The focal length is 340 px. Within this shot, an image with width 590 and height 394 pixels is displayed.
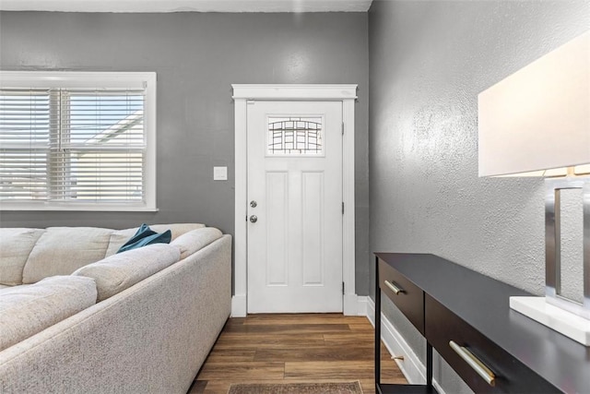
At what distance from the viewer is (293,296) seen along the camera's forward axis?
9.90 feet

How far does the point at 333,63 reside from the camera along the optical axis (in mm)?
3018

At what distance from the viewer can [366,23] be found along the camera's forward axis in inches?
119

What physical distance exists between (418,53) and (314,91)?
121 cm

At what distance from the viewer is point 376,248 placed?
276 centimetres

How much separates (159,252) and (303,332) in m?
1.44

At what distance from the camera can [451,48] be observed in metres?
1.53

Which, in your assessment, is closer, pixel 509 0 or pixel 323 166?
pixel 509 0

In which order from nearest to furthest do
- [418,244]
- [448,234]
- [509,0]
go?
[509,0]
[448,234]
[418,244]

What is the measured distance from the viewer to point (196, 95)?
3006 millimetres

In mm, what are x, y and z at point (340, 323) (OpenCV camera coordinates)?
(375, 1037, 2779)

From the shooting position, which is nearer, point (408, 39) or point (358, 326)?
point (408, 39)

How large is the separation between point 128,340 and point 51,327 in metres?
0.31

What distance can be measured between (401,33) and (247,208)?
1.80m

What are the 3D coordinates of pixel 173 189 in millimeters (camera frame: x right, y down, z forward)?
(-1078, -66, 3008)

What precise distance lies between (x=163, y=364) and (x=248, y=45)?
2.61 metres

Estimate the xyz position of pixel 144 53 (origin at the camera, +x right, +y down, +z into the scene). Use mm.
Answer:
(-1341, -1271, 3010)

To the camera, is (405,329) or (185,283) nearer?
(185,283)

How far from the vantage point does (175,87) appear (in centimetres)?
300

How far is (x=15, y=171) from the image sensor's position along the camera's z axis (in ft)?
9.86

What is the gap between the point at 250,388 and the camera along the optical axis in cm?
183

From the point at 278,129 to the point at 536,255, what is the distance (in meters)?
2.32

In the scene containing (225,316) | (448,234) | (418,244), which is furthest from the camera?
(225,316)
